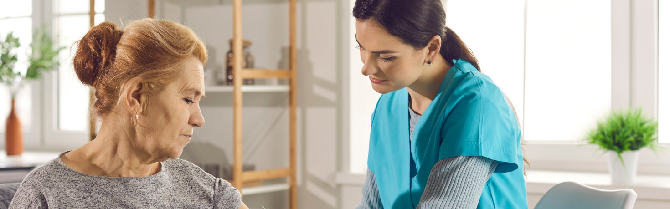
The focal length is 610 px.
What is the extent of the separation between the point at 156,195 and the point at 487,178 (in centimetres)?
62

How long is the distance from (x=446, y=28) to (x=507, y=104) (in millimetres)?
224

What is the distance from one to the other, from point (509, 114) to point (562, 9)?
170 cm

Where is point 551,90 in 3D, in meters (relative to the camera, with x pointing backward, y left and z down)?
(-2.76, -0.97, -0.06)

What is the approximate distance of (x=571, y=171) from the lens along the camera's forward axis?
275 cm

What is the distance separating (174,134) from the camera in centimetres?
109

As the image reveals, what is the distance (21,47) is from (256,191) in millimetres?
1941

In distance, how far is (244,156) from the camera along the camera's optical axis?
2.99 m

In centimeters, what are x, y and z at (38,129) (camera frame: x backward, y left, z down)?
(-360, 176, 15)

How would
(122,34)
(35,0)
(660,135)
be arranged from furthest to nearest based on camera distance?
1. (35,0)
2. (660,135)
3. (122,34)

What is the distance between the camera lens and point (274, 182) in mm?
2857

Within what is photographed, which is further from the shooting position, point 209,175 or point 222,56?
point 222,56

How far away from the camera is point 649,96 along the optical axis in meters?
2.61

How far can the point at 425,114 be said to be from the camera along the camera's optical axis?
1.29 m

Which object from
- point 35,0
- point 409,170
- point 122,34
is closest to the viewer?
point 122,34

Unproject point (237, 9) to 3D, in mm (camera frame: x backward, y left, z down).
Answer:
(-2527, 402, -391)

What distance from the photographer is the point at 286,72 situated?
2.79 meters

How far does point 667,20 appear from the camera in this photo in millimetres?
2598

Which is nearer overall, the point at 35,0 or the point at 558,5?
the point at 558,5

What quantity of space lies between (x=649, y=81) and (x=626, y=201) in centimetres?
133

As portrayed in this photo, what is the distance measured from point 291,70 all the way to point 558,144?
125 cm

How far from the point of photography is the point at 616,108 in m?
2.66

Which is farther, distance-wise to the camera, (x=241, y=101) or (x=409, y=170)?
(x=241, y=101)
